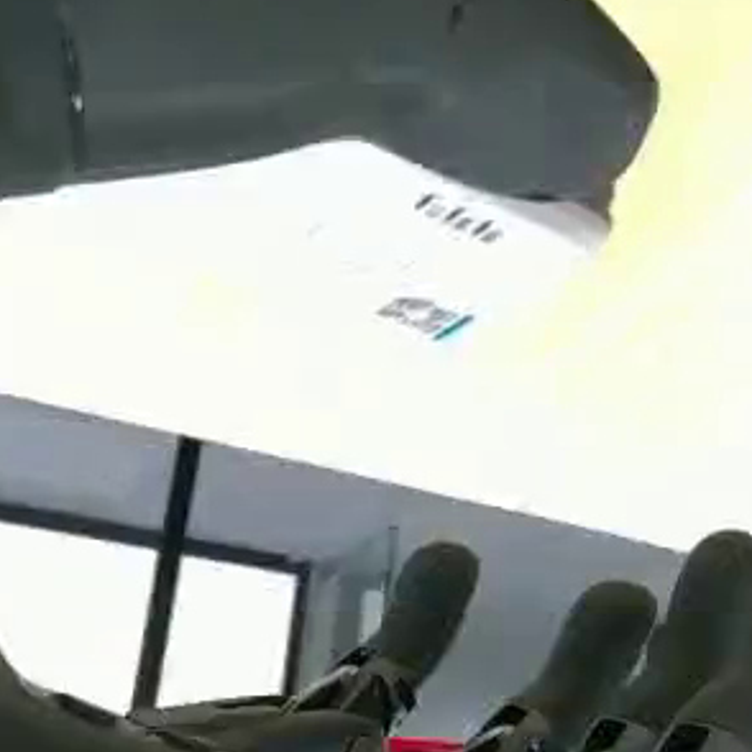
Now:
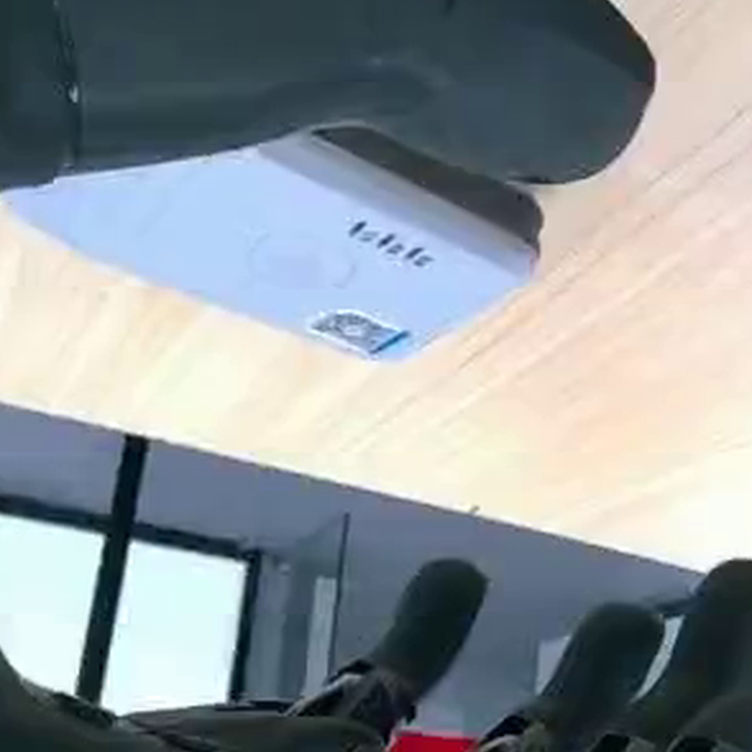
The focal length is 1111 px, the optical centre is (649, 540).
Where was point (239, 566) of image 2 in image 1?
[288, 579]
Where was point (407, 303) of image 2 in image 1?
[472, 284]
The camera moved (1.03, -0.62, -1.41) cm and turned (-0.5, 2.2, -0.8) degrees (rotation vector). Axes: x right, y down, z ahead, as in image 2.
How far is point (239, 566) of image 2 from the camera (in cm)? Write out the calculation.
In image 1: (288, 579)
Lens distortion: small
Corrected for the turn = (288, 579) rotated by (0.5, -2.2, 0.8) degrees = (240, 564)
Parallax in y = 564 - 566 = -2 px, too small to triangulate
Estimated depth ≈ 337.3 cm
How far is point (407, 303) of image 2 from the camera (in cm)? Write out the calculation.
In image 1: (472, 284)
Lens distortion: small
Corrected for the turn = (472, 284) rotated by (0.5, -2.2, 0.8) degrees = (431, 269)
Parallax in y = 269 - 303 = -34 px
Pixels from centre = 269 - 540 = -271 px
Depth = (focal length * move down - pixels from centre * move ahead) / parallax = (1111 * (-0.62) - (-271) * (-1.41)) / (-34) = (-688.82 - 382.11) / (-34) = -1070.93 / (-34) = 31.5 cm
